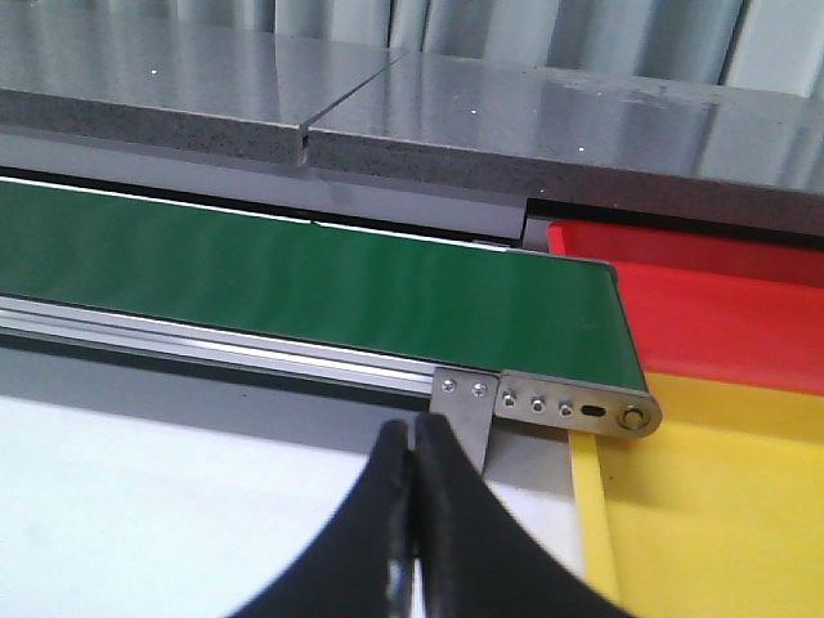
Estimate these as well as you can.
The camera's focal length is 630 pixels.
I need to center on the yellow tray at <721, 516>. Shift left or right? Format: JSON Answer: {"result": "right"}
how much further does the gripper need to advance to be level with the yellow tray at <721, 516>
(Unit: metres) Format: JSON Answer: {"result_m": 0.178}
Say whether I should move up or down, in my camera's view, to point at the yellow tray at <721, 516>. Format: JSON Answer: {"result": "down"}
